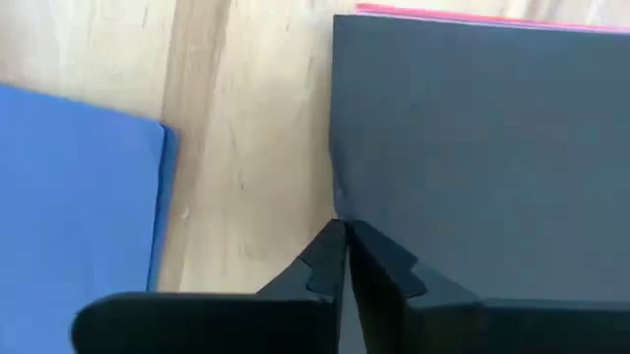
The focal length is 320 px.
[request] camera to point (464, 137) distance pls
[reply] 10.8 centimeters.
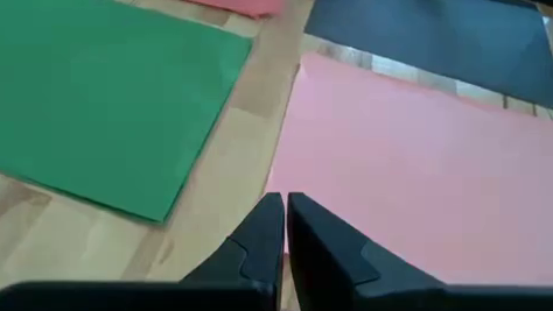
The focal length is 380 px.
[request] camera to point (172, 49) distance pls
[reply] 37.0 centimeters.
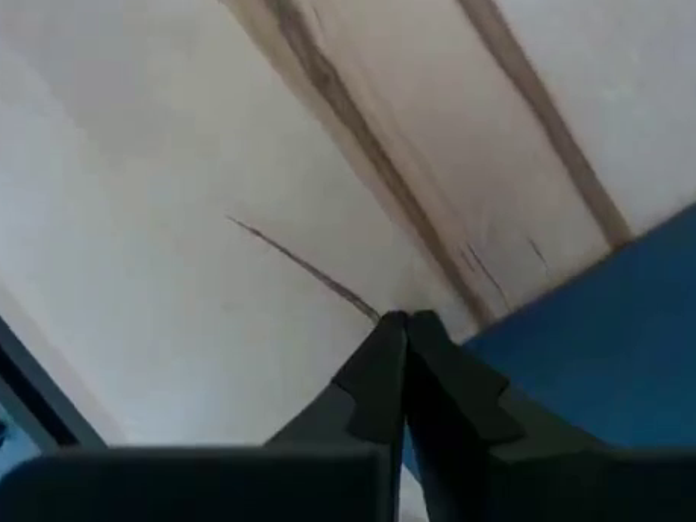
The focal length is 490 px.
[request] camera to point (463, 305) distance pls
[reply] 9.1 centimeters.
